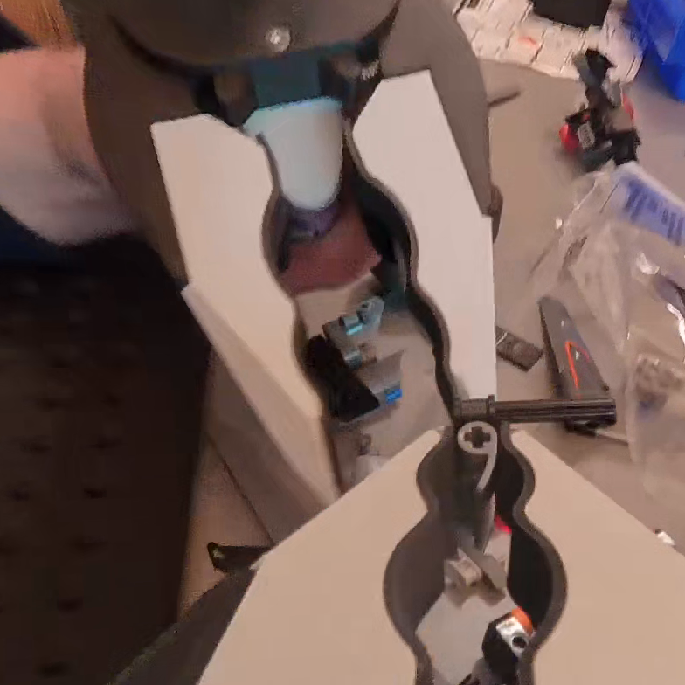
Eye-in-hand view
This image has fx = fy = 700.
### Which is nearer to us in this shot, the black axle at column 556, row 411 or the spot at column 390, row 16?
black axle at column 556, row 411

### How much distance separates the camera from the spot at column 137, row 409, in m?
0.29

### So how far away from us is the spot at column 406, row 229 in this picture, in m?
0.19

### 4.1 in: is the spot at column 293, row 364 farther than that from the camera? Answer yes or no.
Yes

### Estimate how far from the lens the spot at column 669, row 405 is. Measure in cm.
31

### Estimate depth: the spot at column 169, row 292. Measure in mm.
346

